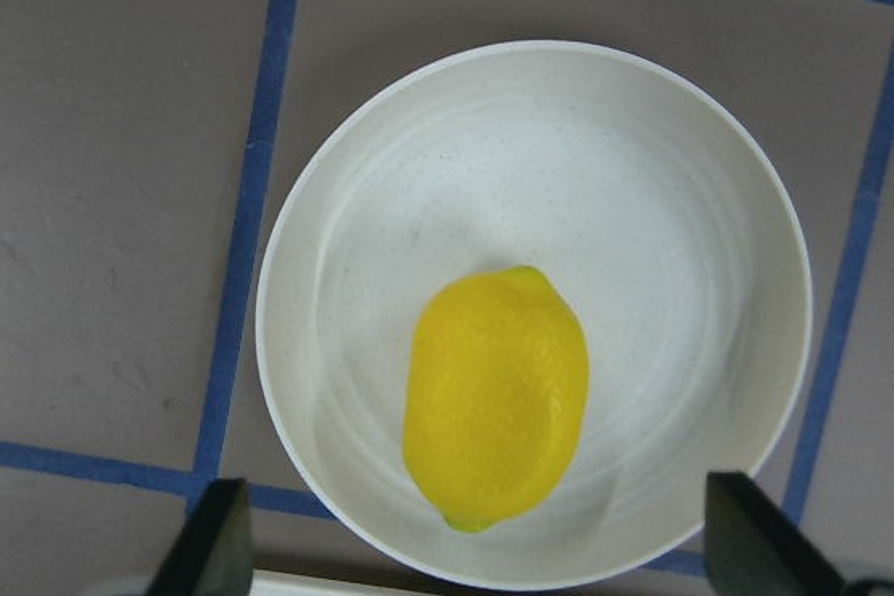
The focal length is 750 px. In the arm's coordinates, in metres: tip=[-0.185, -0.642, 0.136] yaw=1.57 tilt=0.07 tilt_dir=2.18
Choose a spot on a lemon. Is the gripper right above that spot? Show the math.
Lemon: at (498, 384)
Going straight down, the gripper lands at: (439, 381)
Error right in the picture ~ 0.018 m
Error up in the picture ~ 0.001 m
Picture right, in the arm's axes = (cos(yaw), sin(yaw)) = (cos(1.57), sin(1.57)) = (0.001, 1.000)
Picture up, in the arm's axes = (-sin(yaw), cos(yaw)) = (-1.000, 0.001)
Move = error right * picture right + error up * picture up = 0.018 * (0.001, 1.000) + 0.001 * (-1.000, 0.001) = (-0.001, 0.018) m
New position = tip + move = (-0.185, -0.642) + (-0.001, 0.018) = (-0.186, -0.624) m
Distance to move = sqrt((-0.001)**2 + 0.018**2) = 0.018 m
Lined up (within 0.02 m)? 0.018 < 0.02, so yes
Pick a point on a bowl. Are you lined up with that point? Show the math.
Bowl: at (577, 161)
Going straight down, the gripper lands at: (439, 381)
Error right in the picture ~ 0.056 m
Error up in the picture ~ 0.071 m
Picture right, in the arm's axes = (cos(yaw), sin(yaw)) = (cos(1.57), sin(1.57)) = (0.001, 1.000)
Picture up, in the arm's axes = (-sin(yaw), cos(yaw)) = (-1.000, 0.001)
Move = error right * picture right + error up * picture up = 0.056 * (0.001, 1.000) + 0.071 * (-1.000, 0.001) = (-0.071, 0.056) m
New position = tip + move = (-0.185, -0.642) + (-0.071, 0.056) = (-0.256, -0.586) m
Distance to move = sqrt((-0.071)**2 + 0.056**2) = 0.090 m
Lined up (within 0.02 m)? 0.090 >= 0.02, so no
